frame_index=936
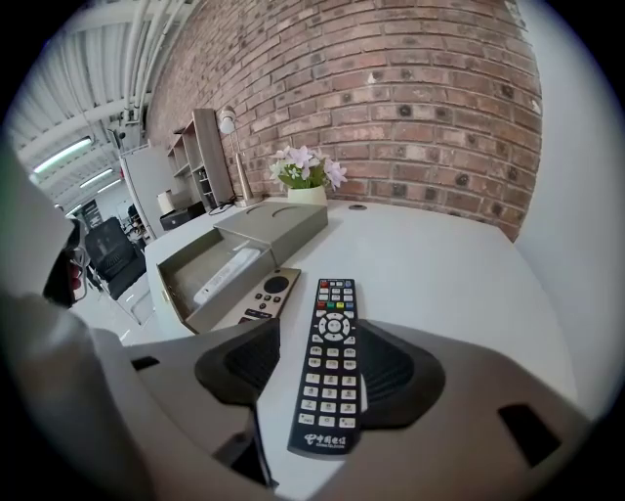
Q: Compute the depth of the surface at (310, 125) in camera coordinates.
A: The surface at (310, 125) sits about 44.1 centimeters away.
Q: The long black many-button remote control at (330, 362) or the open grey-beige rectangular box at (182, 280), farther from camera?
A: The open grey-beige rectangular box is deeper.
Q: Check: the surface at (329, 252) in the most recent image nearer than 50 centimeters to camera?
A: yes
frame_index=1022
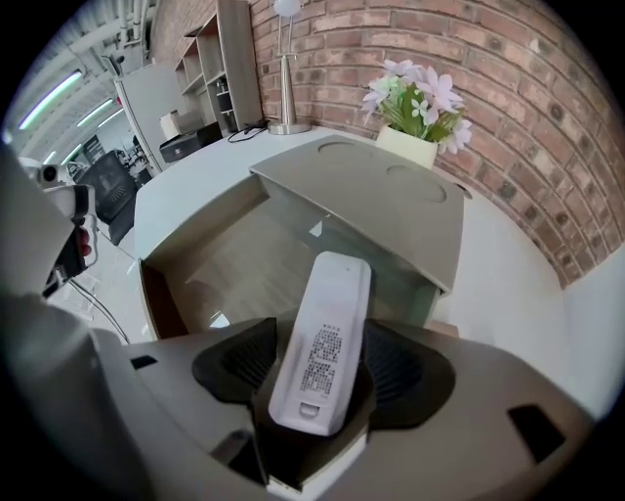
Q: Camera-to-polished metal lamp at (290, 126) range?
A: Depth: 37.4 centimeters.
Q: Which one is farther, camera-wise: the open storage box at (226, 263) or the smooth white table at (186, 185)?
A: The more distant is the smooth white table.
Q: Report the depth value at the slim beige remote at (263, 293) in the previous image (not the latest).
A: Somewhere near 17.9 centimeters.
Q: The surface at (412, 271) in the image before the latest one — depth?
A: Roughly 21.2 centimeters from the viewpoint.
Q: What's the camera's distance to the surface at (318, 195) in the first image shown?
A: Somewhere near 42.4 centimeters.
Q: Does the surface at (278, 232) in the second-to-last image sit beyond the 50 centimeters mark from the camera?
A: no
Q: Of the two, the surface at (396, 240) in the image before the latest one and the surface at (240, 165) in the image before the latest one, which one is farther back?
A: That would be the surface at (240, 165) in the image before the latest one.
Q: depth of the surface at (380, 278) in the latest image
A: Depth: 12.5 centimeters.
